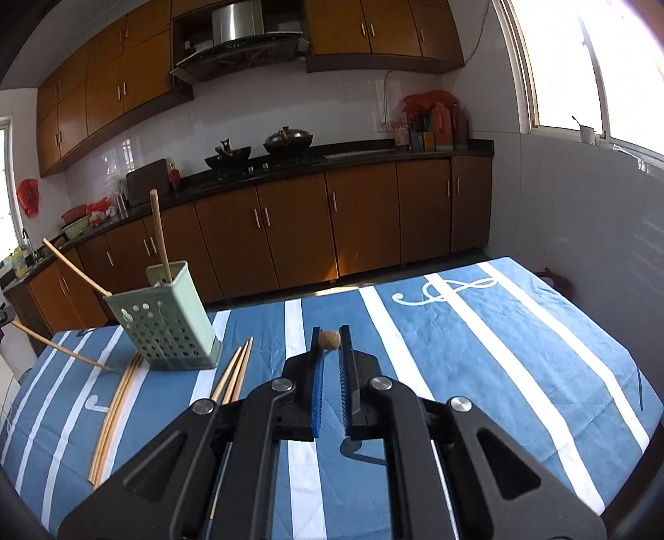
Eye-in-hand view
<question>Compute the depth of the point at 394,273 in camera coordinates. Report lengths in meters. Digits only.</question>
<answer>1.674</answer>
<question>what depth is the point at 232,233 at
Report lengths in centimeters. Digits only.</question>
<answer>138.4</answer>
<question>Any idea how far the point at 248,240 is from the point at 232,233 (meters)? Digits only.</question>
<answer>0.102</answer>
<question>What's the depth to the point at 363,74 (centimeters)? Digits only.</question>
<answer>153.6</answer>
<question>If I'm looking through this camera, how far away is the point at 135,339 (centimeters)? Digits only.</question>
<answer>28.1</answer>
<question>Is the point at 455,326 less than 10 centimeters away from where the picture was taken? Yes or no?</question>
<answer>no</answer>
